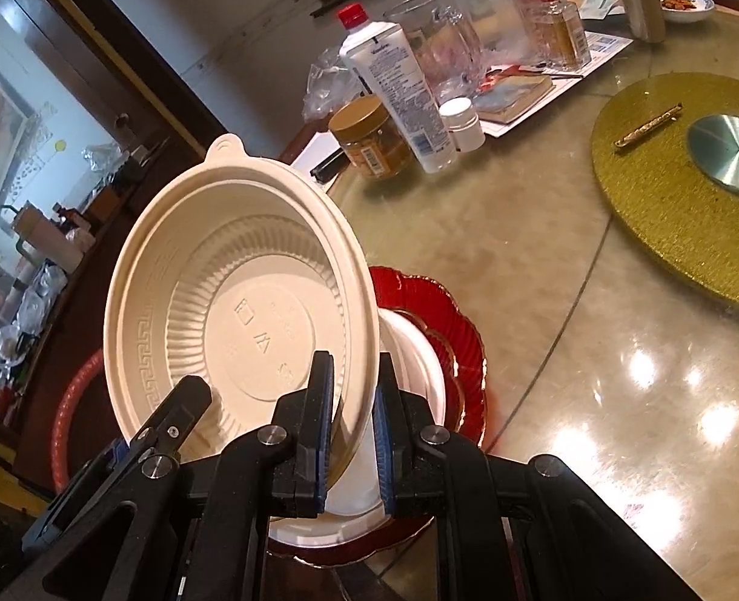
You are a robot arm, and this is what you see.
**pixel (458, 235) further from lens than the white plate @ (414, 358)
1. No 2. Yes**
2. Yes

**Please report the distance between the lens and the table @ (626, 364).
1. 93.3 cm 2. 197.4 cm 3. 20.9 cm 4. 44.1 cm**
3. 20.9 cm

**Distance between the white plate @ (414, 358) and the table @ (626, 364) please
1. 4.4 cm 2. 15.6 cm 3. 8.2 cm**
2. 15.6 cm

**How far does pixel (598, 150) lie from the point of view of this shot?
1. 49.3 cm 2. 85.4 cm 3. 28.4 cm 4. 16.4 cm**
3. 28.4 cm

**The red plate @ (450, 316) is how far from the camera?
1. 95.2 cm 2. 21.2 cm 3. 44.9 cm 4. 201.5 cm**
2. 21.2 cm

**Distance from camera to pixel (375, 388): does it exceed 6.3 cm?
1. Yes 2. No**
1. Yes

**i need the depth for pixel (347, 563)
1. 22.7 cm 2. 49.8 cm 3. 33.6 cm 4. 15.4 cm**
4. 15.4 cm

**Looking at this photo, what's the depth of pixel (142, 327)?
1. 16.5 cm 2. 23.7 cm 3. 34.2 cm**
1. 16.5 cm

